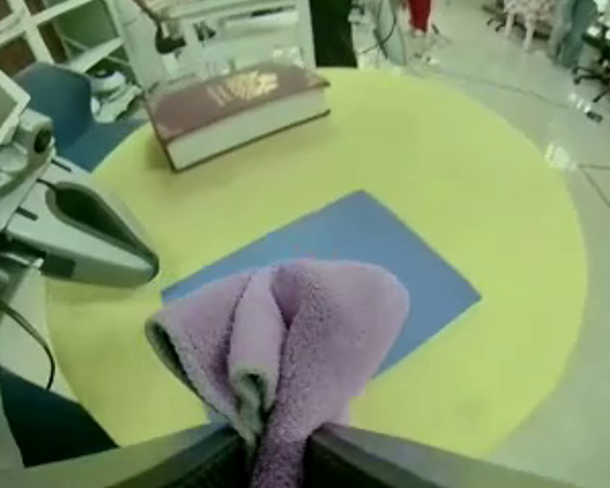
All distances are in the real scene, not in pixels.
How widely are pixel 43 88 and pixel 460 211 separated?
159.4cm

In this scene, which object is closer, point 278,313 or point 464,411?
point 278,313

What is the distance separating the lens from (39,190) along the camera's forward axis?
0.521 feet

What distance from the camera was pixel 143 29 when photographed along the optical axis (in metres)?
2.405

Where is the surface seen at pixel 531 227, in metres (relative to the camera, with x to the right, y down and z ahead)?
(0.224, -0.019, 0.271)

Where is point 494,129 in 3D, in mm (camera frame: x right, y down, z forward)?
(260, -159, 382)

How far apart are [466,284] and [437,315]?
0.040 metres

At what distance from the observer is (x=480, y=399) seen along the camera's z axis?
18.0cm

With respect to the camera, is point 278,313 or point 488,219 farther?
point 488,219

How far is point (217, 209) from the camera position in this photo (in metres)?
0.316

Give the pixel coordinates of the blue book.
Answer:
(366, 258)

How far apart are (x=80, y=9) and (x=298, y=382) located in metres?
3.338

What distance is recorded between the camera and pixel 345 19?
4.561 feet

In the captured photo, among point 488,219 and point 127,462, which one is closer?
point 127,462

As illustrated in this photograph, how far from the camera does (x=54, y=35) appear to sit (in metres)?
1.927

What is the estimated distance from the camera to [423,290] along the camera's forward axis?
23.6cm

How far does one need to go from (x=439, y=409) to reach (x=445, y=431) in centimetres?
1.5

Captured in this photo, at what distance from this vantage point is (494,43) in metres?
3.168

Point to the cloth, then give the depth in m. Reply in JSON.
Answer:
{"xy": [282, 337], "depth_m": 0.104}
